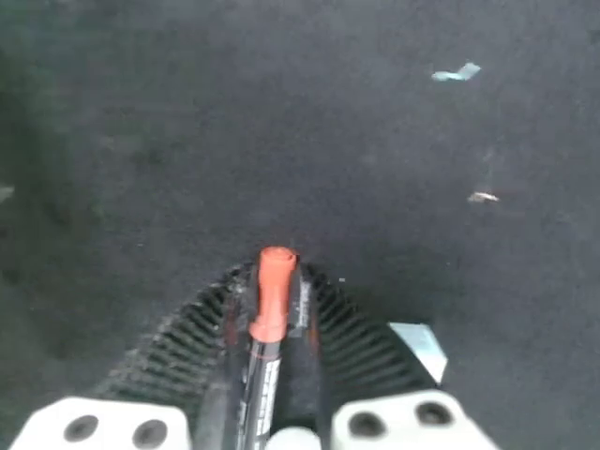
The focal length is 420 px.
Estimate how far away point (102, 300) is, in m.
0.125
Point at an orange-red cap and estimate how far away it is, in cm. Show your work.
Position in the image: (271, 296)
Opposite edges: (266, 343), (280, 246)
Size in pixels = sqrt((280 - 266)**2 + (343 - 246)**2) = 98 px
Physical size ~ 2.9 cm
Depth = focal length * physical size / size in pixels = 420 * 2.9 / 98 = 12.4 cm
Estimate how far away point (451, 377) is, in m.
0.136
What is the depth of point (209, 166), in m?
0.111
